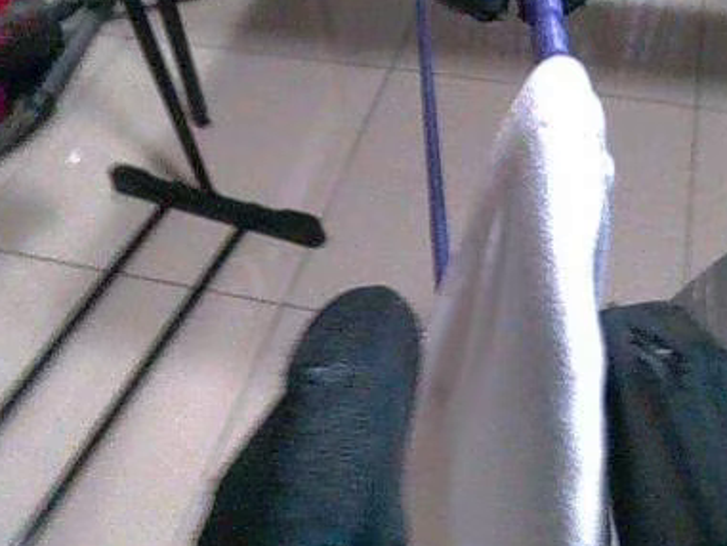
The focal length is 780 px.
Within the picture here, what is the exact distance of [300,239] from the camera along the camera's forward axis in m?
1.153

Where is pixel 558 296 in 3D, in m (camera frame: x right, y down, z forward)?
(0.021, 0.003, 0.081)

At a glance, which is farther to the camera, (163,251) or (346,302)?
(163,251)

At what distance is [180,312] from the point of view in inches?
42.63

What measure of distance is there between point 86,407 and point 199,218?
12.96 inches

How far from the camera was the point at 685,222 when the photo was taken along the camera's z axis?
110.3cm

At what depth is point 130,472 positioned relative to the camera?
0.949 metres

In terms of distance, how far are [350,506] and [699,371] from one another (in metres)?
0.033

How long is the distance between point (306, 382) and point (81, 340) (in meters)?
1.062

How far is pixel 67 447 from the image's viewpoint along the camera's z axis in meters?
0.975

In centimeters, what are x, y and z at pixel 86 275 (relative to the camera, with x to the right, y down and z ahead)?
(-38.5, 0.4, 113.5)

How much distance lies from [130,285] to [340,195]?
0.330 m

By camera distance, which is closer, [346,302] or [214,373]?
[346,302]

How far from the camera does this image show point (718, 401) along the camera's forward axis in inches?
2.53

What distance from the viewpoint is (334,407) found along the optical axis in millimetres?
70

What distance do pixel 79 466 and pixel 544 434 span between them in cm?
97.5

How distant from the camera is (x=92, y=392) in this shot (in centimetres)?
101.8

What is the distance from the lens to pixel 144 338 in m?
1.064

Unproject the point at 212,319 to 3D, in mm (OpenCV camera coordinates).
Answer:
(-201, 63, 1078)

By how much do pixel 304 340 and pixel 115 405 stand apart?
97.6 centimetres
